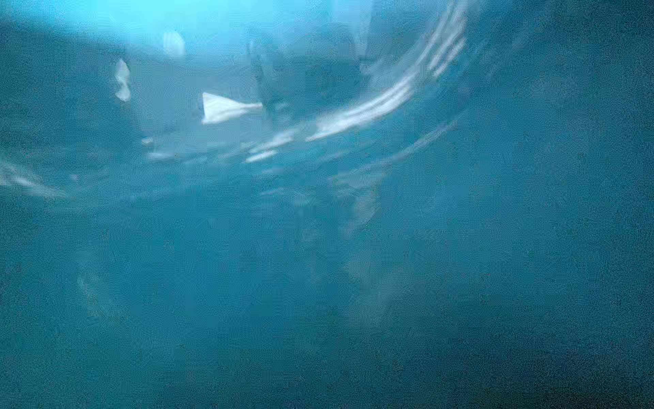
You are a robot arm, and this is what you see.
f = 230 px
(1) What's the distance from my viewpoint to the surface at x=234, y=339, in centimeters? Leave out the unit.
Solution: 5.9
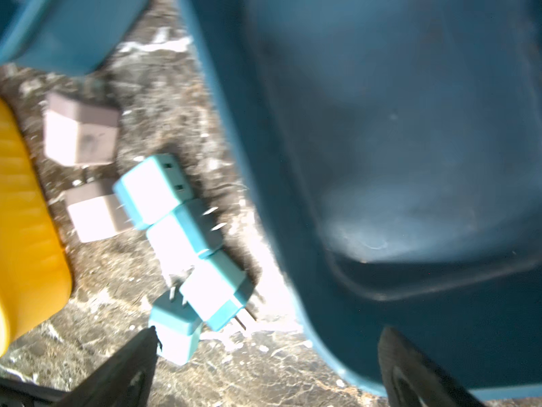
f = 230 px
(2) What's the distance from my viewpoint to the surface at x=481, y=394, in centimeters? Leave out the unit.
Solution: 10.1
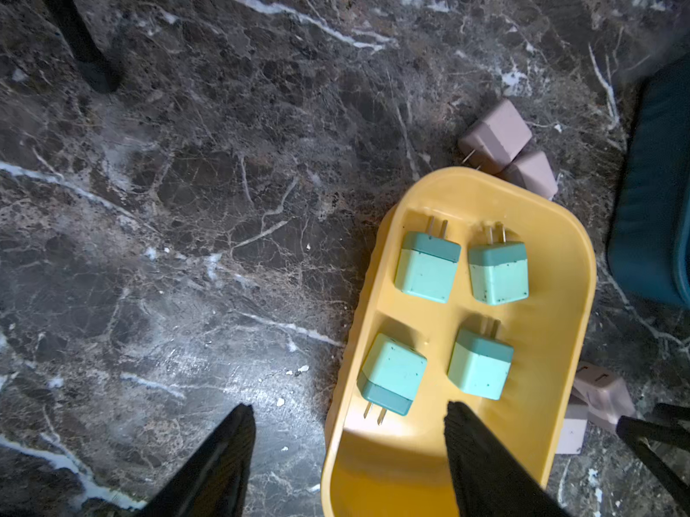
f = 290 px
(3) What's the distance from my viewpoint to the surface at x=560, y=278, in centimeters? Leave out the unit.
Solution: 23.2
